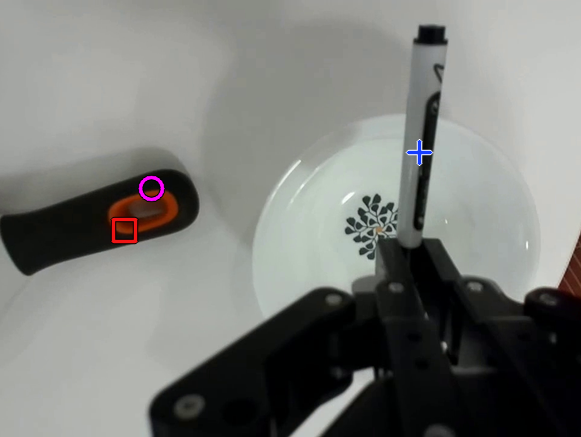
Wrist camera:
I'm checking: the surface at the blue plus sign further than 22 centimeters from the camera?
No.

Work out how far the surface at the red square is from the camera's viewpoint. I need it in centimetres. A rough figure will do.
25 centimeters.

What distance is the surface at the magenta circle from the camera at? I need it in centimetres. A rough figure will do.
25 centimeters.

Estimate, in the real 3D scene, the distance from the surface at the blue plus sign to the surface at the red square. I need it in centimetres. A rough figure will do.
17 centimeters.

